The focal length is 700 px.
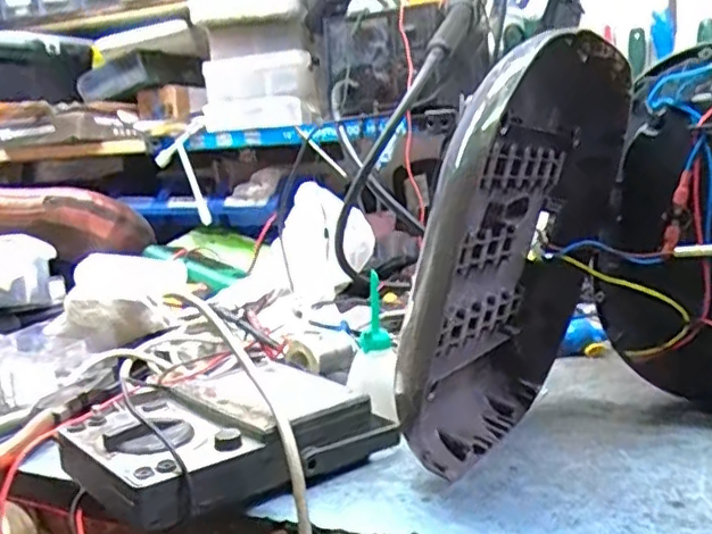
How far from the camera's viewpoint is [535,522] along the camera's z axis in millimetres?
379

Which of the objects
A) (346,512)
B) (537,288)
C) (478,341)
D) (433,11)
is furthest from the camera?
(433,11)

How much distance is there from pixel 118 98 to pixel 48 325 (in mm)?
519

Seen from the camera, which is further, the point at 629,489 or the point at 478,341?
the point at 478,341

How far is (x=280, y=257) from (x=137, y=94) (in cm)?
42.3

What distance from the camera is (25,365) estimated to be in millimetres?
636

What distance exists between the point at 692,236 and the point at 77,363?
53.3 cm

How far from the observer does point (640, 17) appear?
3.298ft

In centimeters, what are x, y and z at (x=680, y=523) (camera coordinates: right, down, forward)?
(17.3, 13.7, 37.5)

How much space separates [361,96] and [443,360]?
560 mm

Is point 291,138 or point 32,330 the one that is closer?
point 32,330

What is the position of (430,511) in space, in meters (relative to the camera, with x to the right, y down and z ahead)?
(0.042, 0.138, 0.396)

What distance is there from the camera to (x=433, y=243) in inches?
14.02

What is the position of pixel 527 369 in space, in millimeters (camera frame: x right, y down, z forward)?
(138, 83, 568)

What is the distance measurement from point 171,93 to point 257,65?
224mm

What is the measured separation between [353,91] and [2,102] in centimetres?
50.7

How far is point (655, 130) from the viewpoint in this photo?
527 millimetres

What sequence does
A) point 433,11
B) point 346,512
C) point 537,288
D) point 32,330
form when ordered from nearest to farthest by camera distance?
1. point 346,512
2. point 537,288
3. point 32,330
4. point 433,11

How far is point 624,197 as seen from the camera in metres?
0.555

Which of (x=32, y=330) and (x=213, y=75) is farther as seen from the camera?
(x=213, y=75)

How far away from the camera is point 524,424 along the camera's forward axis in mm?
532

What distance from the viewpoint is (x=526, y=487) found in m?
0.426

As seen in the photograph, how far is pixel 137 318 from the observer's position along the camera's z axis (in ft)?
2.291
